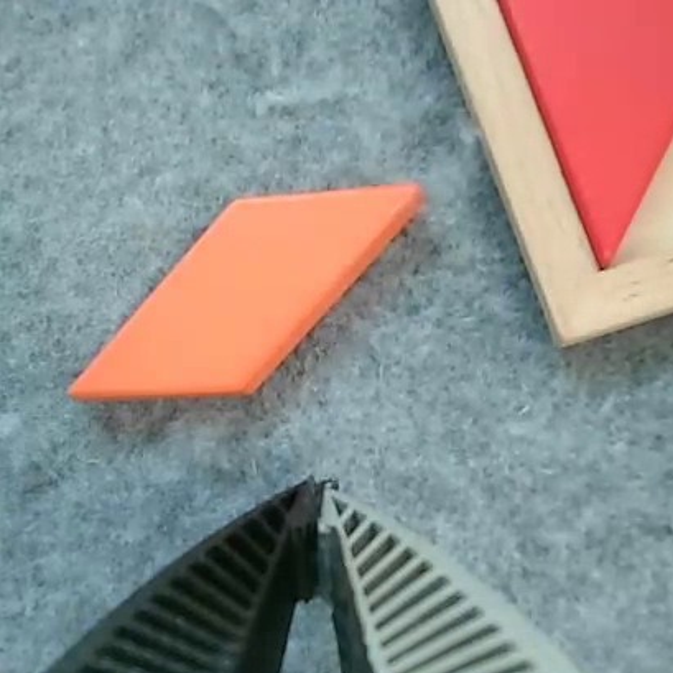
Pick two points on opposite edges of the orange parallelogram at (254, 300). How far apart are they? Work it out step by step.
Real size ≈ 2.6 cm
Endpoints: (193, 245), (300, 341)
Size in the image = √((300 - 193)² + (341 - 245)²) = 144 px
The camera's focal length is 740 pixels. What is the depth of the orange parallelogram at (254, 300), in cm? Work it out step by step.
Distance from the camera = focal length · real size / size in the image = 740 · 2.6 / 144 = 13.4 cm
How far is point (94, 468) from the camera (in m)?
0.144
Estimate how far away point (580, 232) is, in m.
0.122
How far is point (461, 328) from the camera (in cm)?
13.3
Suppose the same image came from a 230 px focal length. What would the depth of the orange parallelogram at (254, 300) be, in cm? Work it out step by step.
Distance from the camera = focal length · real size / size in the image = 230 · 2.6 / 144 = 4.2 cm
